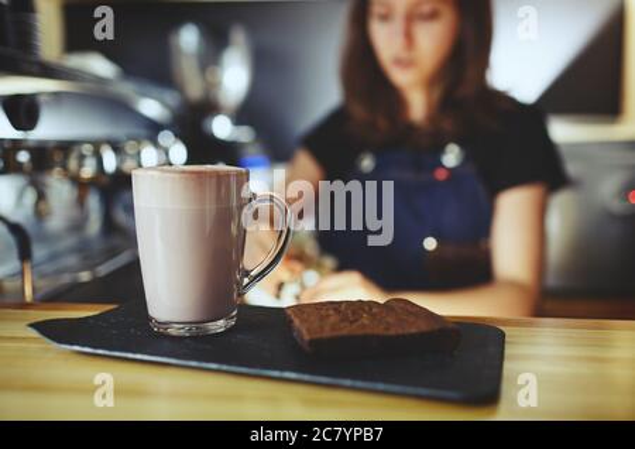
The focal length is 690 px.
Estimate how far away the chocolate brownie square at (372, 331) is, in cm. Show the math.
Opposite edges: (293, 332), (453, 324)
True size ~ 12.4 cm
Size in the image = sqrt((453 - 293)**2 + (332 - 324)**2) = 160 px
Distance from the camera = focal length * true size / size in the image = 690 * 12.4 / 160 = 53.5 cm
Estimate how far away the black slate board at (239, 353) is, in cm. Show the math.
Opposite edges: (32, 329), (502, 365)
True size ~ 36.3 cm
Size in the image = sqrt((502 - 32)**2 + (365 - 329)**2) = 471 px
Distance from the camera = focal length * true size / size in the image = 690 * 36.3 / 471 = 53.2 cm
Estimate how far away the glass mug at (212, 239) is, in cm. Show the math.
Opposite edges: (210, 164), (210, 334)
True size ~ 14.1 cm
Size in the image = 334 - 164 = 170 px
Distance from the camera = focal length * true size / size in the image = 690 * 14.1 / 170 = 57.2 cm
